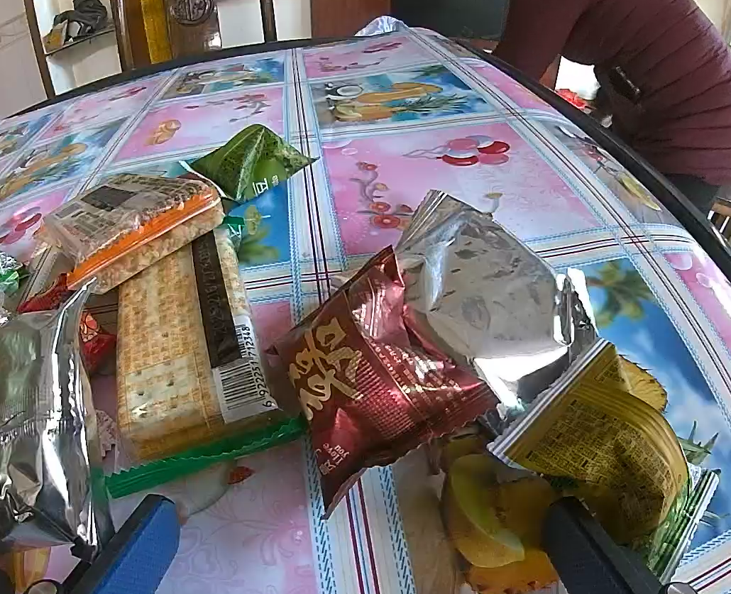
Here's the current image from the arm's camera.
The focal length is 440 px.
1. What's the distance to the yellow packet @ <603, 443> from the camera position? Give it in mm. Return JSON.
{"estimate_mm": 92}
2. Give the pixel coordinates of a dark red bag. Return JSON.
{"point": [376, 372]}
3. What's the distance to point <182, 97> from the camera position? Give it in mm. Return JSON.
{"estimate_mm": 375}
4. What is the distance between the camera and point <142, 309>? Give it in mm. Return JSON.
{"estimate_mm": 136}
